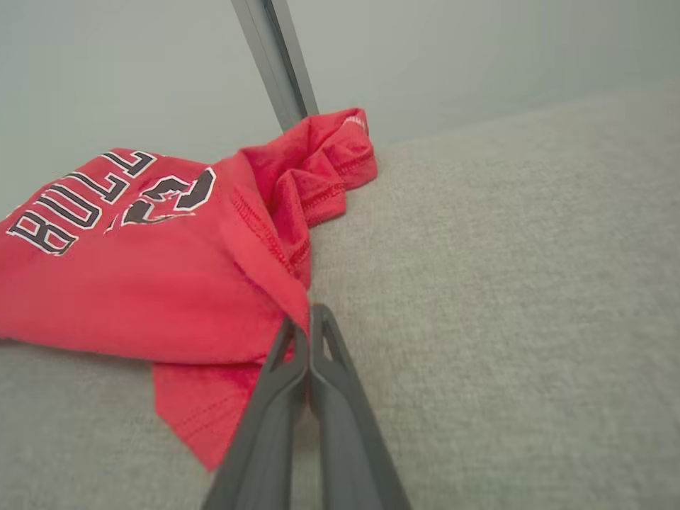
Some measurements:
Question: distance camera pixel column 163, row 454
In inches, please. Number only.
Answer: 4.6

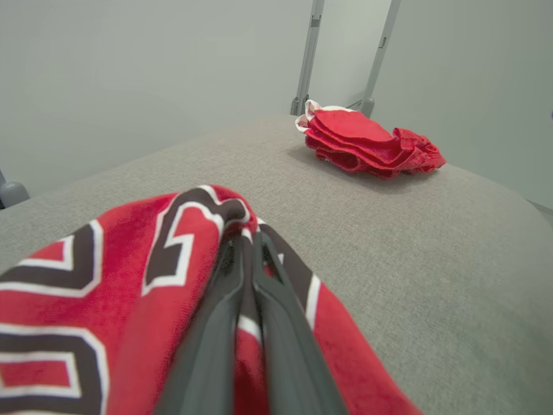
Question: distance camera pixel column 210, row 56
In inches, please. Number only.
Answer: 28.9

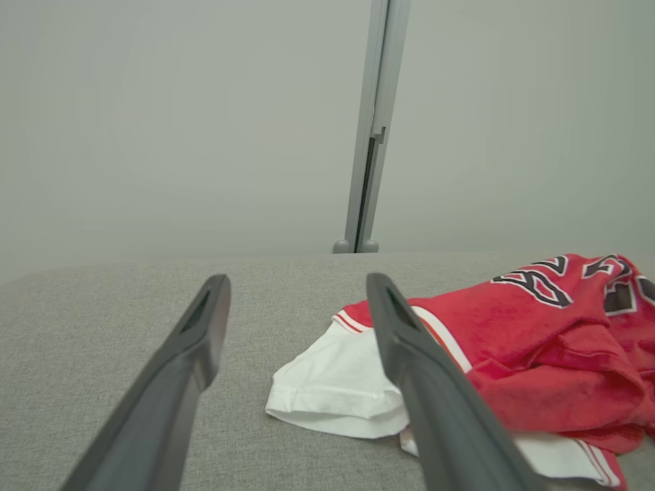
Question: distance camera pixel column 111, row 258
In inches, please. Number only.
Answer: 29.7

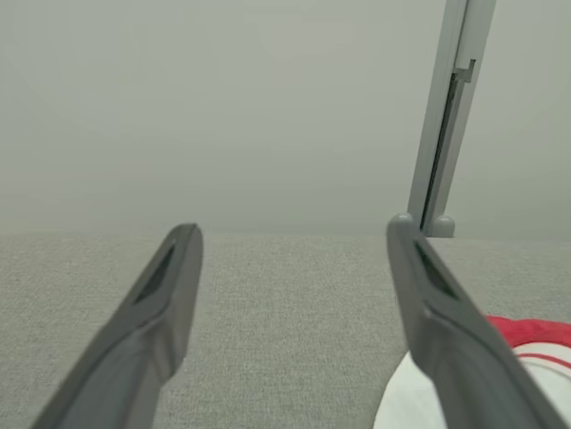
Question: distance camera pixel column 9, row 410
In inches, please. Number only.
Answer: 10.4

